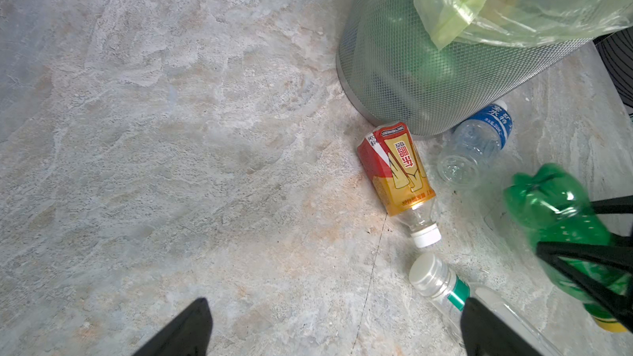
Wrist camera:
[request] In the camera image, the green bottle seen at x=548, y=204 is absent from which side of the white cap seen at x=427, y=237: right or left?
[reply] left
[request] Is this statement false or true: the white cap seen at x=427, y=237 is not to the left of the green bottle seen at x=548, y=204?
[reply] false
